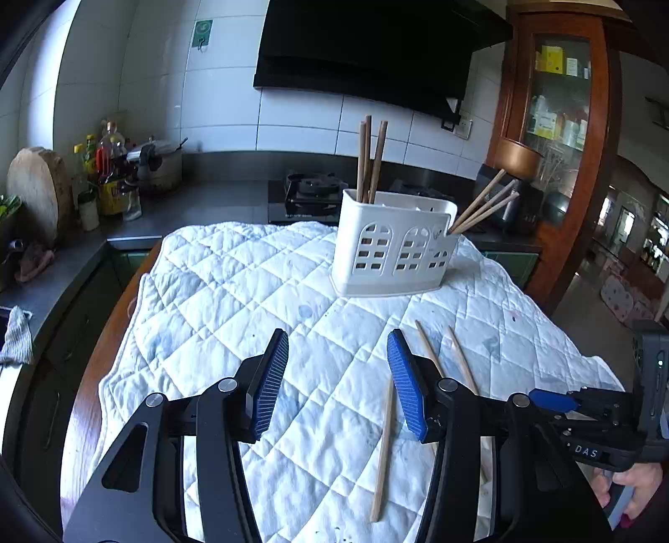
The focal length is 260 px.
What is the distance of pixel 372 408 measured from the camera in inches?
8.92

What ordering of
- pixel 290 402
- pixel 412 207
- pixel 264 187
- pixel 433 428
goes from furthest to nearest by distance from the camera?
pixel 264 187
pixel 412 207
pixel 290 402
pixel 433 428

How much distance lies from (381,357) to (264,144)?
937 millimetres

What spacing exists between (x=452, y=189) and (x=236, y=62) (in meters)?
1.16

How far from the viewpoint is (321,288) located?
0.38 metres

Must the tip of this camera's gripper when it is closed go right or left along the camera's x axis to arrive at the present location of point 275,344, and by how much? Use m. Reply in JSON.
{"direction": "left", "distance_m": 0.025}

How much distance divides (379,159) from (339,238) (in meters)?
0.14

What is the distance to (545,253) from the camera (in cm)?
88.0

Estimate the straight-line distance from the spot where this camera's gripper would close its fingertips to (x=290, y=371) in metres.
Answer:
0.15

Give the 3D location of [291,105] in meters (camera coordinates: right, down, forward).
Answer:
(-0.179, -0.645, 0.850)

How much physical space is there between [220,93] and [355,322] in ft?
3.20

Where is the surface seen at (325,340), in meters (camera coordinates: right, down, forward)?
(-0.015, 0.083, 0.298)

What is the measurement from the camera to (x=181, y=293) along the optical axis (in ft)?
1.05

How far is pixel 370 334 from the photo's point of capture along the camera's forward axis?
31.6cm

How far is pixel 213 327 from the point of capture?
285 millimetres

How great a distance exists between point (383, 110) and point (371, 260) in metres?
0.90

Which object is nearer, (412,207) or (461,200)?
(412,207)

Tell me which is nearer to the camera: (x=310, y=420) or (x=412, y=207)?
(x=310, y=420)

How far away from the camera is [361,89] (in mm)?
812

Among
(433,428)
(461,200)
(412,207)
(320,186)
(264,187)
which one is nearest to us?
(433,428)

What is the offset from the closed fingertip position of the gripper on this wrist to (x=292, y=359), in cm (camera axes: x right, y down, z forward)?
(-4.9, 6.2, 13.7)

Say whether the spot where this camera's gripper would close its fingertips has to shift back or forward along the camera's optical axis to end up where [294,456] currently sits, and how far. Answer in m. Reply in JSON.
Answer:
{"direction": "forward", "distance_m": 0.045}

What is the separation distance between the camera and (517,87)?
0.84m

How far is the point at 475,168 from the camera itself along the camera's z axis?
118.4 cm

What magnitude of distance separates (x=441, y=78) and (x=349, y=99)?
421 millimetres

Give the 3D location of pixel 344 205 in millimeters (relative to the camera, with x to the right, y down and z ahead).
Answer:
(9, -85, 332)

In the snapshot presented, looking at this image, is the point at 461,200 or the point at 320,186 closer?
the point at 320,186
